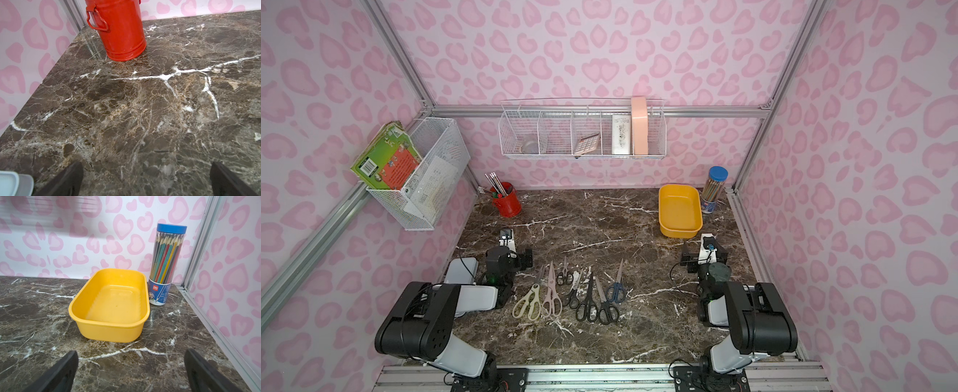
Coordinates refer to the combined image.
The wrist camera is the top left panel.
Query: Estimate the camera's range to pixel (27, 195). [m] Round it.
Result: Around 0.17 m.
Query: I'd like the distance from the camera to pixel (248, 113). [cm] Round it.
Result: Around 16 cm.
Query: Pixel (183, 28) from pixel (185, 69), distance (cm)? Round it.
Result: Around 13 cm.
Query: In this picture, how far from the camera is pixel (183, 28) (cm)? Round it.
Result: Around 30 cm.
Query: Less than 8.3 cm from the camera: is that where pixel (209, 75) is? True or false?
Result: False.
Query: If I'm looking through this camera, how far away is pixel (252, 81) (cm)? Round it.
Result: Around 18 cm.
